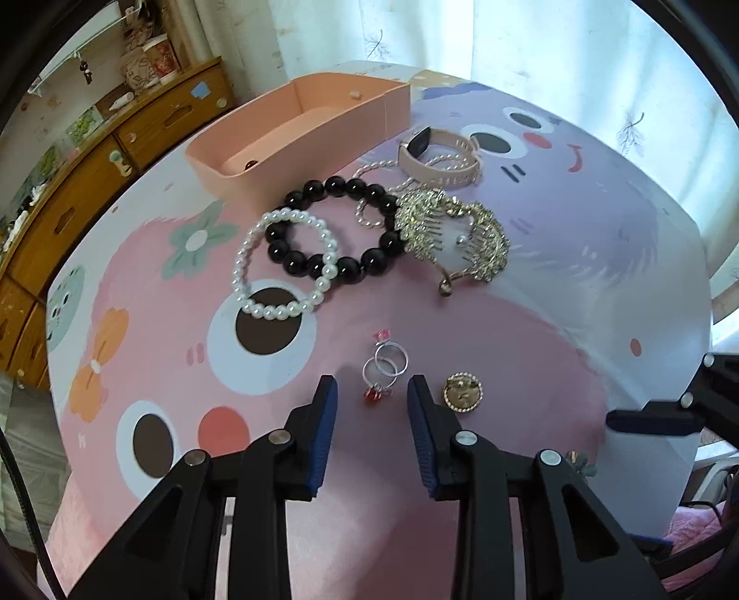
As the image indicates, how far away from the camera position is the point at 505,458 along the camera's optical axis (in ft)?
0.221

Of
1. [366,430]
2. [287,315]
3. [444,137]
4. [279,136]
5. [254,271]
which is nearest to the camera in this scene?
[366,430]

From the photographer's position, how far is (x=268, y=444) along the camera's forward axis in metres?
0.076

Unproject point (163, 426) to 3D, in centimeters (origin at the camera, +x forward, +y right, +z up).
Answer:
(12.6, -12.1, -6.7)

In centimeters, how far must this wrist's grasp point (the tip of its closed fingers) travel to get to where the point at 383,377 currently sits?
0.9

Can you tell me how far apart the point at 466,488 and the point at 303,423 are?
5.5 cm

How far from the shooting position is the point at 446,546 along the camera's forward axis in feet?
0.307

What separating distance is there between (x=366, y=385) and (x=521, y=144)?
265 millimetres

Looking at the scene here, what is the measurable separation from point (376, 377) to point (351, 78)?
10.92 inches

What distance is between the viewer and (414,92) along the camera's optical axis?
10.90 inches

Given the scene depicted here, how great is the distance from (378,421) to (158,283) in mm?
187

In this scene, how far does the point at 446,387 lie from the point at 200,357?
136mm

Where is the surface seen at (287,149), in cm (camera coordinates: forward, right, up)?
(15.4, -5.1, 10.4)

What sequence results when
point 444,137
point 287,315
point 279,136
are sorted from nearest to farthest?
point 287,315 → point 444,137 → point 279,136

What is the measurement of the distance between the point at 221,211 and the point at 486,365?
8.60 inches

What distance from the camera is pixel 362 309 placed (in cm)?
14.9

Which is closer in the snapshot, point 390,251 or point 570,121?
point 390,251

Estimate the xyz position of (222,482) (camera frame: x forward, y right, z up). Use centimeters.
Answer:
(6.2, -4.1, -4.7)

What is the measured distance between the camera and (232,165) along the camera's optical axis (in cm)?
22.6

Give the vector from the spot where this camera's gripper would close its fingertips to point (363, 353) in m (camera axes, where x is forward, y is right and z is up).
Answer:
(0.008, -0.002, 0.015)

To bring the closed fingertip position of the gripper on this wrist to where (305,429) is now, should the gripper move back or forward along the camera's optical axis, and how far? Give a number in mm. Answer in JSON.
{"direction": "back", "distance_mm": 47}

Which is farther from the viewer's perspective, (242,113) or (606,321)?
(242,113)

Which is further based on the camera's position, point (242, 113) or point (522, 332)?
point (242, 113)

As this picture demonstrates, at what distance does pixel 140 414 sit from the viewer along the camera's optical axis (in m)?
0.130

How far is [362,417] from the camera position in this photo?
0.125m

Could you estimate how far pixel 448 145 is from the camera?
7.89 inches

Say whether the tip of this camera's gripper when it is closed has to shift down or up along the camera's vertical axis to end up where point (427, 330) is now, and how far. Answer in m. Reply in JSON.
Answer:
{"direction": "up", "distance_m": 0.026}
